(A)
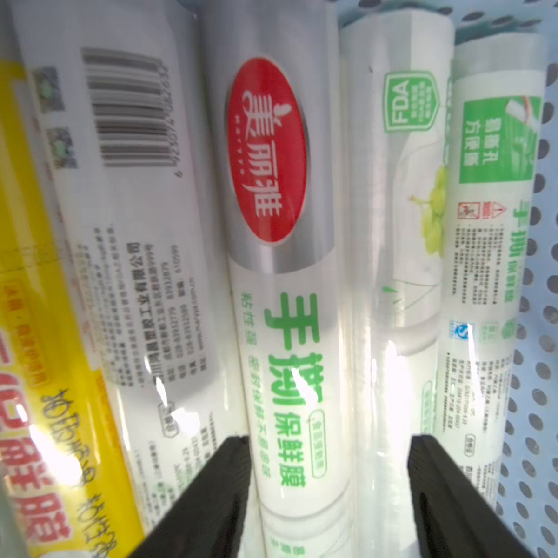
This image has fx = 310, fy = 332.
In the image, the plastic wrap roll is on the right.
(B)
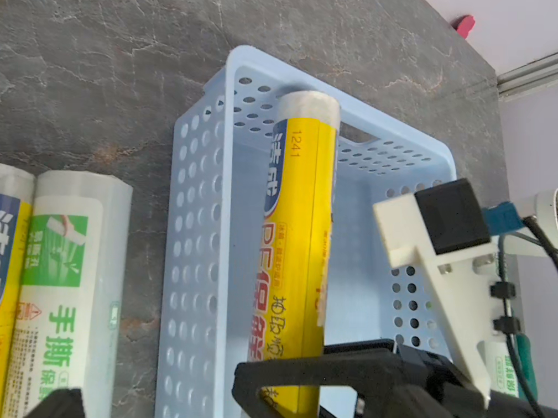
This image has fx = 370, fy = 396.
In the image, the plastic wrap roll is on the left.
